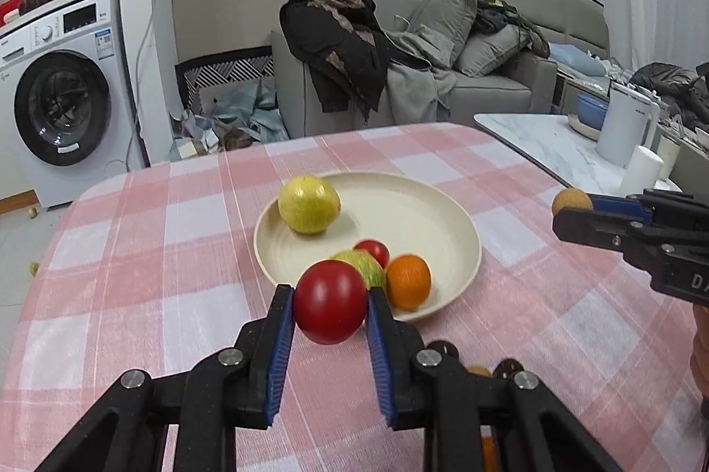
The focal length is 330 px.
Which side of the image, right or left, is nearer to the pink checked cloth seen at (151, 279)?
left
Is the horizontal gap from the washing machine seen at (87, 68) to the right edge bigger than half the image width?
yes
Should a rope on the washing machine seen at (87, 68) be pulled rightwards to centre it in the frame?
yes
